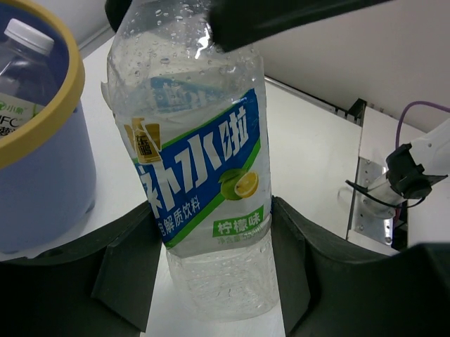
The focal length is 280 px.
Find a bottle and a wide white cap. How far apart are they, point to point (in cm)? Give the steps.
Bottle: at (186, 102), depth ≈ 10.0 cm
Wide white cap: at (29, 36), depth ≈ 26.8 cm
Gap across the image ≈ 20.8 cm
Depth gap = 26.8 - 10.0 = 16.8 cm
Straight-line distance = √(gap across the image² + depth gap²) = √(20.8² + 16.8²) = 26.7 cm
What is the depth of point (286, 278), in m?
0.11
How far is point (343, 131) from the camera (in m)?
0.72
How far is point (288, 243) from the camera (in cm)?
10.4
